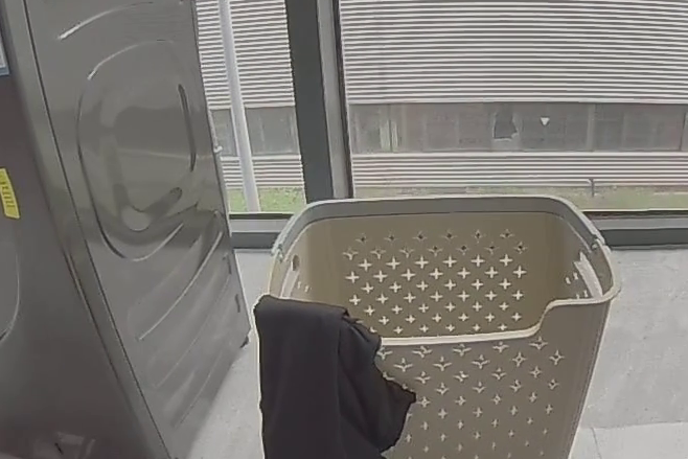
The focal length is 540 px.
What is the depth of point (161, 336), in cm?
67.4
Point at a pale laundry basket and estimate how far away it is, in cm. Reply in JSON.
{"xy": [482, 298], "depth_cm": 78.5}
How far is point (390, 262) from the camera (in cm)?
76.4
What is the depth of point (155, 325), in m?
0.660
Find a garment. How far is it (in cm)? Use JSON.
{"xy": [336, 410], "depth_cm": 49.8}
